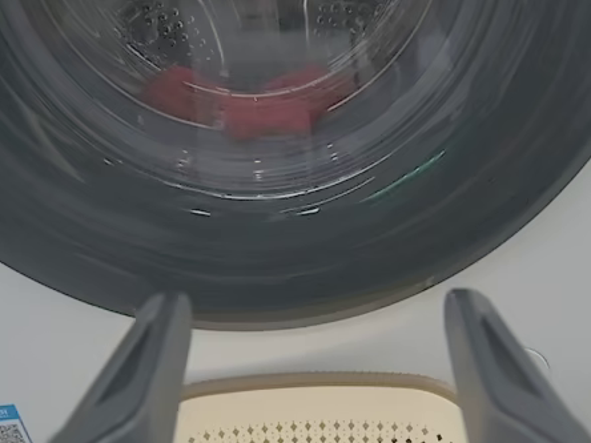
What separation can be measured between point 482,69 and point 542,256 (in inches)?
6.33

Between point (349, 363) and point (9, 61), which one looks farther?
point (349, 363)

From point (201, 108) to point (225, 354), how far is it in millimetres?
182

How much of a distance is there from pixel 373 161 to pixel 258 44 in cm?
11.5

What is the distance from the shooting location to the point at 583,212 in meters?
0.45

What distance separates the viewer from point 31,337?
1.510ft

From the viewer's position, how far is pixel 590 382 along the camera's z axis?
0.56 metres

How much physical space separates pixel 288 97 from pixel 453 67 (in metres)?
0.12

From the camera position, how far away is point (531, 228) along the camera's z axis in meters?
0.46

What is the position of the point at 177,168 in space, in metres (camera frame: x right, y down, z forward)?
(-0.076, -0.033, 0.421)

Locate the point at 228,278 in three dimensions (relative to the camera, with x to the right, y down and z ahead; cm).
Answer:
(-4.3, 3.7, 41.3)

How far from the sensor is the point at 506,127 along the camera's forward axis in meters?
0.38

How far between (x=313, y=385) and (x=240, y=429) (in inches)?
2.67

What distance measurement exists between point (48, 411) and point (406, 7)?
39.2cm

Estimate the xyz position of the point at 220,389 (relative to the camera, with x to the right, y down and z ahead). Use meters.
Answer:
(-0.057, 0.127, 0.498)

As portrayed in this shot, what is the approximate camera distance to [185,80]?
0.46 metres

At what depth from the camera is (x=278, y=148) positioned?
43.6 cm

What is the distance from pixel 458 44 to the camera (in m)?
0.39

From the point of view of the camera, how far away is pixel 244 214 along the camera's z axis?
409 mm

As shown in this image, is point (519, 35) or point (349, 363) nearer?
point (519, 35)
